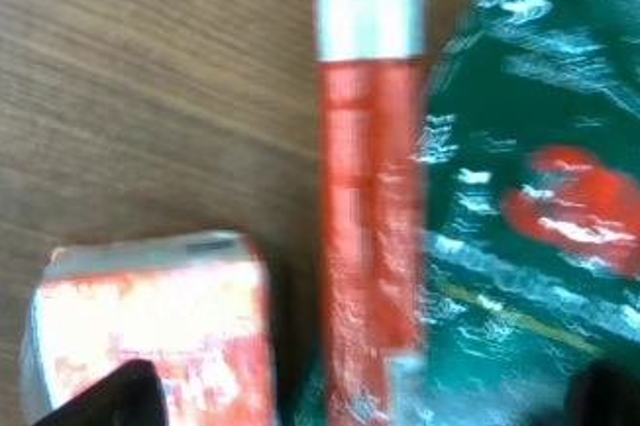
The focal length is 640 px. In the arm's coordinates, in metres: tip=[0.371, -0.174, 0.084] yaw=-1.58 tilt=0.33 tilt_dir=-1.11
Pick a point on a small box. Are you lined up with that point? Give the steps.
Small box: at (150, 332)
Spot straight below the gripper: (275, 188)
Gap right in the picture ~ -0.036 m
Gap up in the picture ~ -0.025 m
Picture right, in the arm's axes = (cos(yaw), sin(yaw)) = (cos(-1.58), sin(-1.58)) = (-0.009, -1.000)
Picture up, in the arm's axes = (-sin(yaw), cos(yaw)) = (1.000, -0.009)
Move = gap right * picture right + gap up * picture up = -0.036 * (-0.009, -1.000) + (-0.025) * (1.000, -0.009) = (-0.025, 0.036) m
Target = tip + move = (0.371, -0.174) + (-0.025, 0.036) = (0.346, -0.138) m
Distance to move = sqrt((-0.025)**2 + 0.036**2) = 0.044 m
Lined up (within 0.02 m)? 0.044 >= 0.02, so no
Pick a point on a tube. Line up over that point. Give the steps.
Tube: at (366, 167)
Spot straight below the gripper: (275, 188)
Gap right in the picture ~ 0.020 m
Gap up in the picture ~ 0.011 m
Picture right, in the arm's axes = (cos(yaw), sin(yaw)) = (cos(-1.58), sin(-1.58)) = (-0.009, -1.000)
Picture up, in the arm's axes = (-sin(yaw), cos(yaw)) = (1.000, -0.009)
Move = gap right * picture right + gap up * picture up = 0.020 * (-0.009, -1.000) + 0.011 * (1.000, -0.009) = (0.011, -0.020) m
Target = tip + move = (0.371, -0.174) + (0.011, -0.020) = (0.382, -0.194) m
Distance to move = sqrt(0.011**2 + (-0.020)**2) = 0.023 m
Lined up before the move (within 0.02 m)? 0.023 >= 0.02, so no
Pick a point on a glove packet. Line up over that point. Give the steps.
Glove packet: at (631, 187)
Spot straight below the gripper: (275, 188)
Gap right in the picture ~ 0.106 m
Gap up in the picture ~ -0.002 m
Picture right, in the arm's axes = (cos(yaw), sin(yaw)) = (cos(-1.58), sin(-1.58)) = (-0.009, -1.000)
Picture up, in the arm's axes = (-sin(yaw), cos(yaw)) = (1.000, -0.009)
Move = gap right * picture right + gap up * picture up = 0.106 * (-0.009, -1.000) + (-0.002) * (1.000, -0.009) = (-0.003, -0.106) m
Target = tip + move = (0.371, -0.174) + (-0.003, -0.106) = (0.368, -0.280) m
Distance to move = sqrt((-0.003)**2 + (-0.106)**2) = 0.106 m
Lined up before the move (within 0.02 m)? 0.106 >= 0.02, so no
